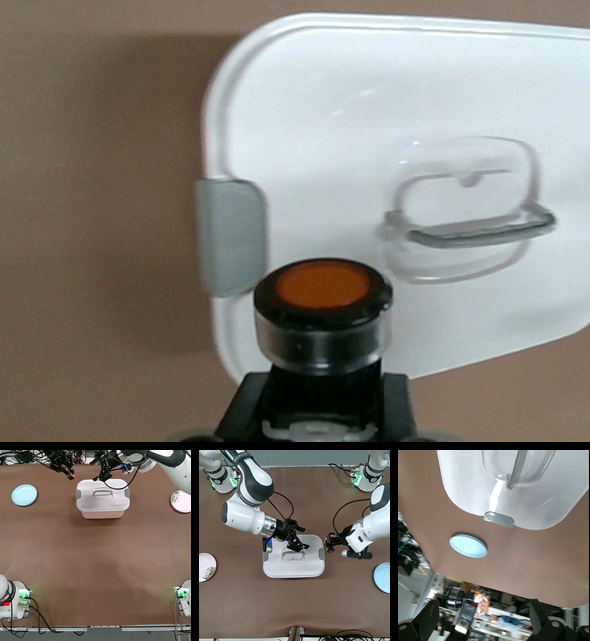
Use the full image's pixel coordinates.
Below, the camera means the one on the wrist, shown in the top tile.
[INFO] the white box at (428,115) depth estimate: 13 in
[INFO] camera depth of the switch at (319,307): 5 in
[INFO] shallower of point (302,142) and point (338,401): point (338,401)
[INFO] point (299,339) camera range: 5 in
